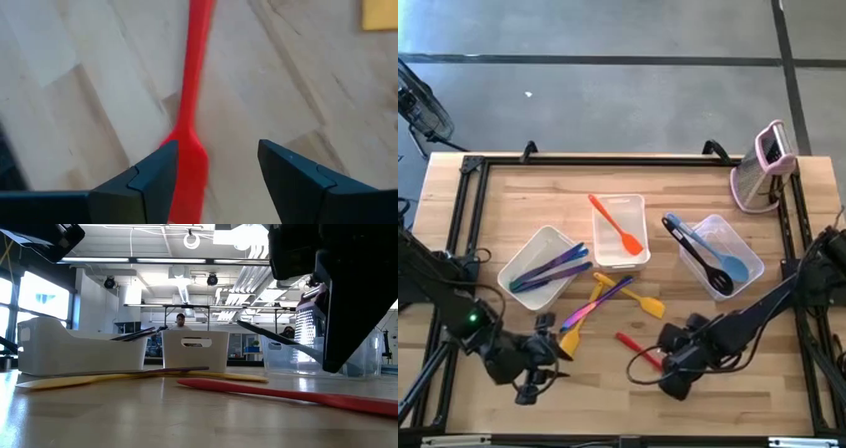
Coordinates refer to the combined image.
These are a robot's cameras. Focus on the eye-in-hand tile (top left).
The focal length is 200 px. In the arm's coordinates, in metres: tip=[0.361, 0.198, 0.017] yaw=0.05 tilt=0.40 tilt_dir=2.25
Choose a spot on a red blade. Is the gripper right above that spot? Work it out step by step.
Red blade: pixel (186, 163)
Where the gripper would land: (227, 139)
Gap right in the image: about -0.028 m
Gap up in the image: about -0.017 m
Image right, in the arm's axes = (cos(yaw), sin(yaw)) = (cos(0.05), sin(0.05)) = (0.999, 0.050)
Image up, in the arm's axes = (-sin(yaw), cos(yaw)) = (-0.050, 0.999)
Move = gap right * image right + gap up * image up = -0.028 * (0.999, 0.050) + (-0.017) * (-0.050, 0.999) = (-0.027, -0.018) m
New position = tip + move = (0.361, 0.198) + (-0.027, -0.018) = (0.334, 0.180) m
Distance to move = sqrt((-0.027)^2 + (-0.018)^2) = 0.032 m
Lined up (within 0.02 m)? 0.032 >= 0.02, so no
